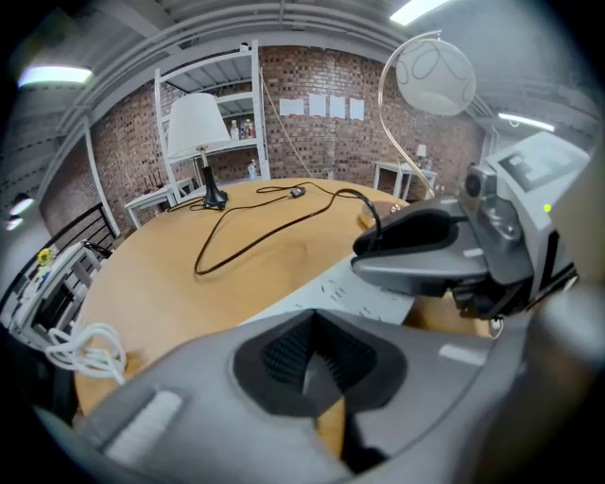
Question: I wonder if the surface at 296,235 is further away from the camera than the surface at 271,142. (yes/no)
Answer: No.

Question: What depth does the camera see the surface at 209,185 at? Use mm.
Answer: About 401 mm.

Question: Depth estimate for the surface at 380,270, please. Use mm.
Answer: Estimated at 95 mm.

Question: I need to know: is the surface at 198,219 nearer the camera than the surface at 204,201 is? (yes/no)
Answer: Yes.

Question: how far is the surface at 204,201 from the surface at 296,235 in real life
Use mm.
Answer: Looks like 385 mm.

